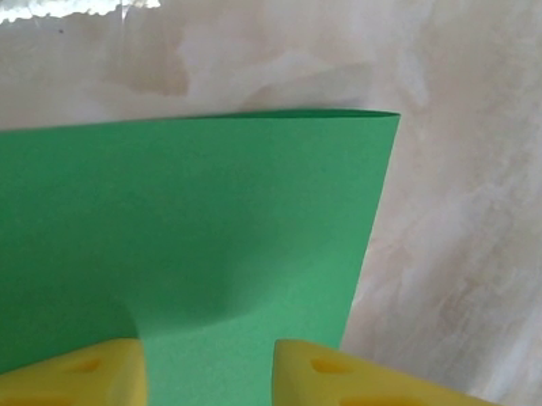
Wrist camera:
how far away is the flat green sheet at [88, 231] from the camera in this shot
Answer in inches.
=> 3.0 inches
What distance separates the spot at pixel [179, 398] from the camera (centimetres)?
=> 10.4 centimetres
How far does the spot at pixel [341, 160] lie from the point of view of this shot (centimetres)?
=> 11.1 centimetres
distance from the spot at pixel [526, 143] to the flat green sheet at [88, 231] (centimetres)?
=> 15.0 centimetres
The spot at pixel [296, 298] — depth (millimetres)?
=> 117 millimetres
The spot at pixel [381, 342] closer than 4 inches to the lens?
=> Nope
